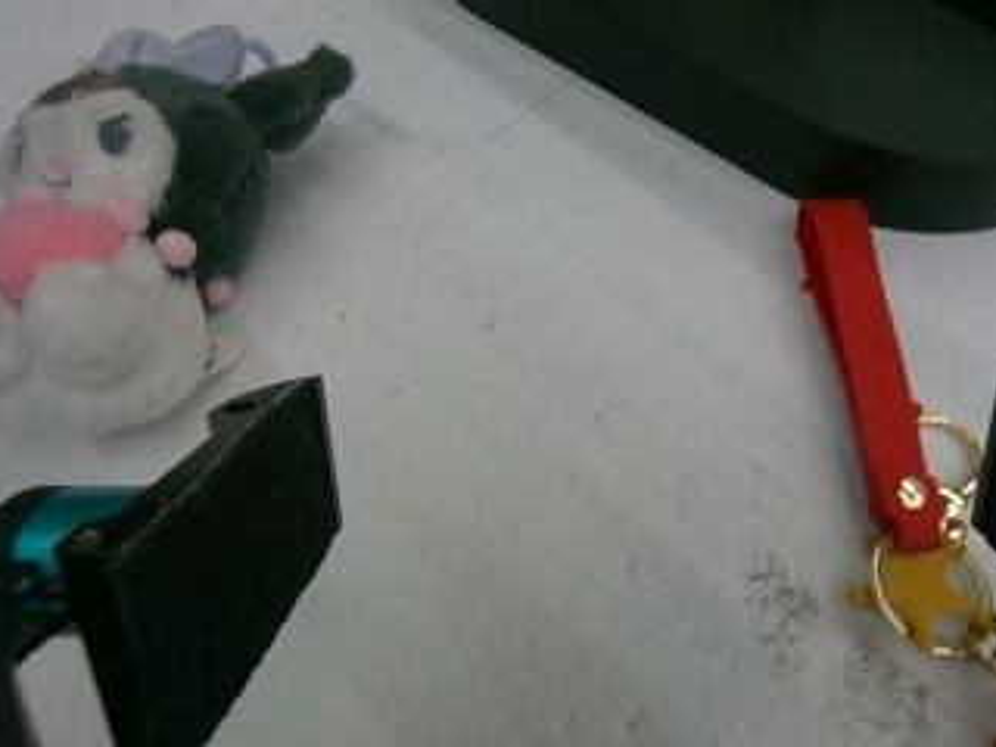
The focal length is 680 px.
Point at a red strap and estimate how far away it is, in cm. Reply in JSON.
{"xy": [845, 287], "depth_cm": 19.0}
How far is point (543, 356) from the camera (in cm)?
19.4
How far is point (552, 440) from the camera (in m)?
0.181
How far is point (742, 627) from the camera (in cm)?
15.6
